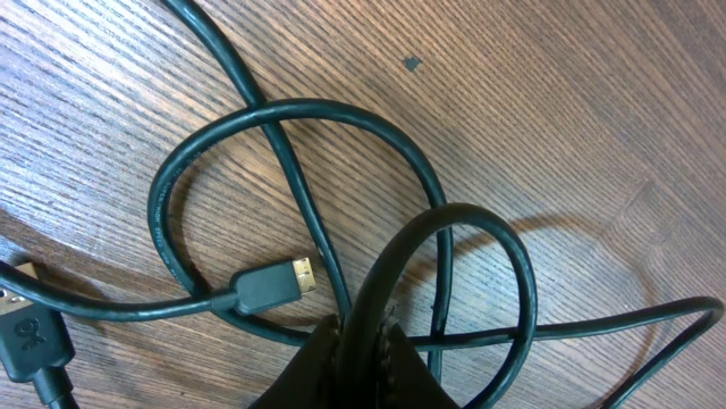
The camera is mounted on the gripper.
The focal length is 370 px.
the plug at x=268, y=285 fingertip range ... 0.043 m
